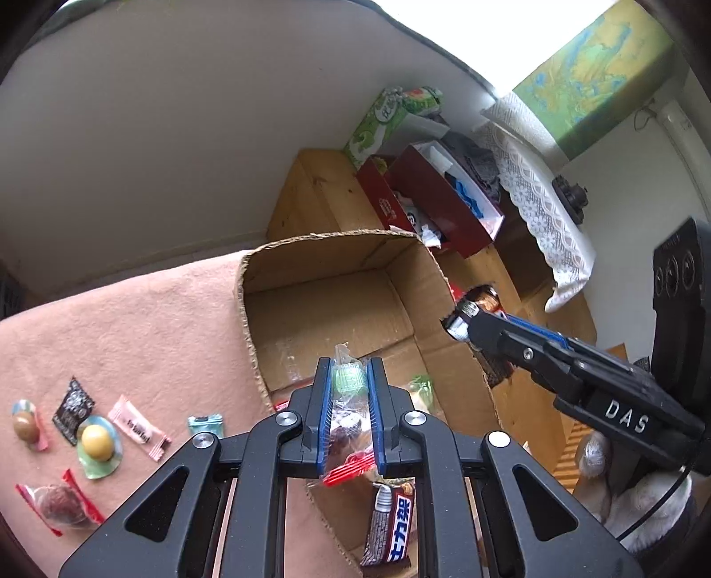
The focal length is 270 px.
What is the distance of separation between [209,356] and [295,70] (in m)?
0.565

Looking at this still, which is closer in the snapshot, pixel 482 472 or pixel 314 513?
pixel 482 472

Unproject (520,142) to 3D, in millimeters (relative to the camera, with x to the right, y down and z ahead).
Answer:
(758, -684, 910)

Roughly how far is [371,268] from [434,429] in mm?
214

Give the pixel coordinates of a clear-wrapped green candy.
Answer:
[348, 378]

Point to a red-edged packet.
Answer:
[58, 511]

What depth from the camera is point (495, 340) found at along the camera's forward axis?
0.126m

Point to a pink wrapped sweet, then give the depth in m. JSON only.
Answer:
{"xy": [138, 427], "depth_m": 0.132}

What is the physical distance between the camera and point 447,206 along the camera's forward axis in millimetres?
609

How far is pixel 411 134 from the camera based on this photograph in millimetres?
625

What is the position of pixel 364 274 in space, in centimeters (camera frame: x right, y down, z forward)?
(1.4, -2.1, 27.1)

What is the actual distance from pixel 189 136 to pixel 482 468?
68.3cm

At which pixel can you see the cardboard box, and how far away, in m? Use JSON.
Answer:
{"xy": [337, 248], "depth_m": 0.213}

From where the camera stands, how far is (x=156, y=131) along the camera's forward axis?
0.382 m

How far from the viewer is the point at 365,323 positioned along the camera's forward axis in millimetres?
250

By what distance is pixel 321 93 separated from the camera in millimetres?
508

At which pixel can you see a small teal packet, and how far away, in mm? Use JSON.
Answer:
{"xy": [205, 423], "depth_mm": 159}

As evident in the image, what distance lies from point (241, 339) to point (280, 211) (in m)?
0.734

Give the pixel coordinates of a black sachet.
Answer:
(73, 411)

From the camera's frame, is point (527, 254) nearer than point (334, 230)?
No

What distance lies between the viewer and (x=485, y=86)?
612 mm

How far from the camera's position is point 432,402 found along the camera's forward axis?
0.823 ft

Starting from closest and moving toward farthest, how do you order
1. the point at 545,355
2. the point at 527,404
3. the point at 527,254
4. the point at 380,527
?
the point at 545,355 → the point at 380,527 → the point at 527,404 → the point at 527,254
